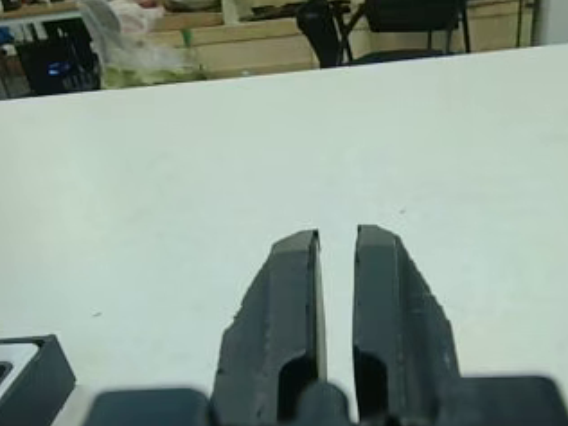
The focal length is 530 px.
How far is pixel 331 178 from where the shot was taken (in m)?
0.34

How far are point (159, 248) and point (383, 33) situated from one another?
8.095ft

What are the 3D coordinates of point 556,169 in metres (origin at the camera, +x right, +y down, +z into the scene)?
(0.159, -0.026, 0.301)

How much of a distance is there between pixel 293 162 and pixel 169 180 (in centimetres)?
8.5

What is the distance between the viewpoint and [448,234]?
0.25 meters

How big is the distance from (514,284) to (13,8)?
3881 mm

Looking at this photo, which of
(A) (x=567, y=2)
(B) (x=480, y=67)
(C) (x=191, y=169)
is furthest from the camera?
(A) (x=567, y=2)

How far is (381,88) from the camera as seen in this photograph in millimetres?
531

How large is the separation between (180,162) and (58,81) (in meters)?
3.76

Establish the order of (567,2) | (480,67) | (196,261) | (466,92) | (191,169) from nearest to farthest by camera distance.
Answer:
(196,261) < (191,169) < (466,92) < (480,67) < (567,2)

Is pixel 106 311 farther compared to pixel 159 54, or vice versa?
pixel 159 54

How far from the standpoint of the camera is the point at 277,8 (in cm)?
291.8

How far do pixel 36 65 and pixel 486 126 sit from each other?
3906 mm

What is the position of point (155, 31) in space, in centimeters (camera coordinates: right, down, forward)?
(-61.5, -87.4, 276.6)

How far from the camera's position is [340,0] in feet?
8.26

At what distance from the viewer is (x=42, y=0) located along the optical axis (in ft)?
11.46

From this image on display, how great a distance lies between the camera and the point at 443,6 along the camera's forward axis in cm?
228.7

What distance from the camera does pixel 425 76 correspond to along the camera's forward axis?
21.87 inches

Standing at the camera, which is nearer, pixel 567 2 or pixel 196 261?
pixel 196 261

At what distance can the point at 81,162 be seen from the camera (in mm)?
442

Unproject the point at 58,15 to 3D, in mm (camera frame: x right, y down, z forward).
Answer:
(-1205, -1056, 3129)

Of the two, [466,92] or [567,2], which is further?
[567,2]

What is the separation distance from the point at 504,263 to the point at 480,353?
0.202 ft
